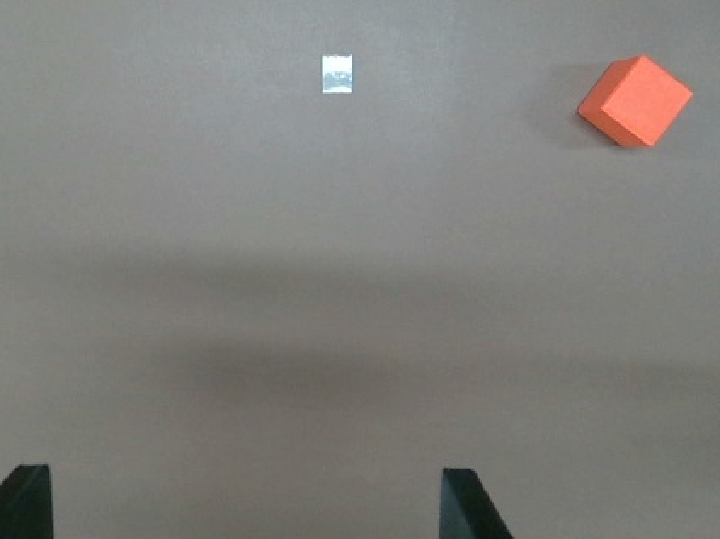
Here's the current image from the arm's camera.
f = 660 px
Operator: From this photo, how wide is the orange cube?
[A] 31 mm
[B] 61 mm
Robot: [B]
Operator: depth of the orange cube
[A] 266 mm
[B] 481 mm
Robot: [B]
